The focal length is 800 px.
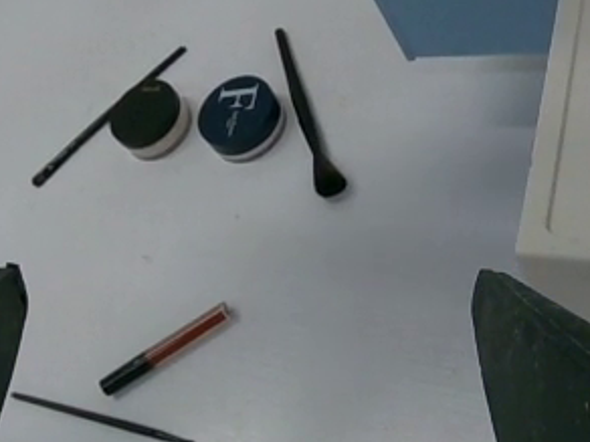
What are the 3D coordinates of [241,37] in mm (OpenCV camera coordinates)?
(-45, -155, 660)

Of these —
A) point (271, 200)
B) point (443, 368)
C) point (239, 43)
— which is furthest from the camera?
point (239, 43)

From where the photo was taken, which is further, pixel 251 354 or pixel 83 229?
pixel 83 229

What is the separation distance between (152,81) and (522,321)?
0.556 metres

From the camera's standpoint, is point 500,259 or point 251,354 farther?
point 251,354

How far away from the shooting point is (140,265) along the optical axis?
1.937ft

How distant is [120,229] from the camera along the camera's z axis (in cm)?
61.6

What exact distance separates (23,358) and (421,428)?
1.022 feet

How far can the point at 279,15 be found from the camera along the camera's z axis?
2.149 feet

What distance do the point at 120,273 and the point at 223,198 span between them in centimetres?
9.6

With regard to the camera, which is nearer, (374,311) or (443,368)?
(443,368)

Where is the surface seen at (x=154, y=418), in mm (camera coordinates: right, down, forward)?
(-93, 130, 526)

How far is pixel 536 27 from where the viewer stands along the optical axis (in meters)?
0.413

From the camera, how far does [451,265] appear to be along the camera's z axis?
0.490 m

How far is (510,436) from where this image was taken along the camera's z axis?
0.425 feet

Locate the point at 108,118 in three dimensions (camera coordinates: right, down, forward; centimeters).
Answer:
(-16.2, -8.9, 68.0)

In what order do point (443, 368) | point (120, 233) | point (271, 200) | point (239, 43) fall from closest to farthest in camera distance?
point (443, 368) → point (271, 200) → point (120, 233) → point (239, 43)

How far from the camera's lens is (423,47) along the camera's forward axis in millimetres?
459

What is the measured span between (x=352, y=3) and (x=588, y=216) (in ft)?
1.231

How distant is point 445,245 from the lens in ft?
1.634

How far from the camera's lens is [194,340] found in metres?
0.540

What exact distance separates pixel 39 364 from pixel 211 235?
16.1 centimetres

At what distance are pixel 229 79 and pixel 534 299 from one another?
0.542 meters
